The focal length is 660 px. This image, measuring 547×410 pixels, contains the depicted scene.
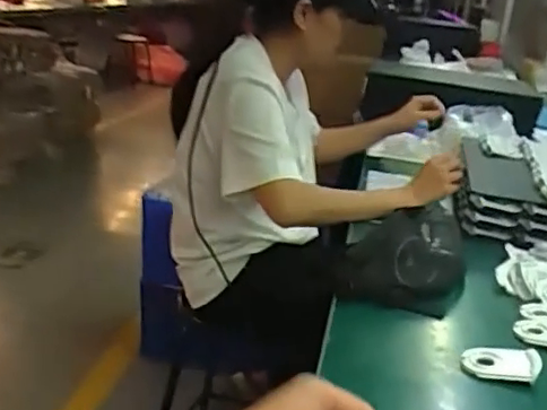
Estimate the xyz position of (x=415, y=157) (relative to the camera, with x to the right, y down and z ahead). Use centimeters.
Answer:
(37.5, -12.6, 174.1)

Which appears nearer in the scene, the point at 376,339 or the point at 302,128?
the point at 376,339

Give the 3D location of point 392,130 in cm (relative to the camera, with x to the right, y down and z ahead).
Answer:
(29.7, -18.5, 165.0)

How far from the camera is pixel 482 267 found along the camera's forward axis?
103.3cm

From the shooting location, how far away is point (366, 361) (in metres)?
0.722

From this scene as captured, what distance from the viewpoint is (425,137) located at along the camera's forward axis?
185.1 centimetres

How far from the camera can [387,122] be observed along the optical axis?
1.628 metres

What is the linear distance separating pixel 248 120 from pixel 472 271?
502mm

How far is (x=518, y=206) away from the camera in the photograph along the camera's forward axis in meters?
1.145

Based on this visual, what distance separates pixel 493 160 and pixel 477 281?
0.525 meters

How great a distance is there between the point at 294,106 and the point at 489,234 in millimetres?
517

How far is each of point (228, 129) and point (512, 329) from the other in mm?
636

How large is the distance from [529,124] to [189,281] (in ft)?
3.624

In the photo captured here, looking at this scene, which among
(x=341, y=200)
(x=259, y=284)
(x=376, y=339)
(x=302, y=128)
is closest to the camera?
(x=376, y=339)

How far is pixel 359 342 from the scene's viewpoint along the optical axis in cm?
77.8

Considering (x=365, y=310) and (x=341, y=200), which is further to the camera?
(x=341, y=200)

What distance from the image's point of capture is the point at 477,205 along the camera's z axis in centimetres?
115.0

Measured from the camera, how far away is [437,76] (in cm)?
217.4

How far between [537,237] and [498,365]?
1.634ft

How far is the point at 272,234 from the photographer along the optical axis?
1.336 metres

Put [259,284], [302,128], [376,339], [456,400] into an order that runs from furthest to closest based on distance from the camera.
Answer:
[302,128] → [259,284] → [376,339] → [456,400]

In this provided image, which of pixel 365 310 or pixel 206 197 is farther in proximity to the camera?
pixel 206 197

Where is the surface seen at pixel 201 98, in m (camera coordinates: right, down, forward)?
(-0.135, -0.203, 1.329)
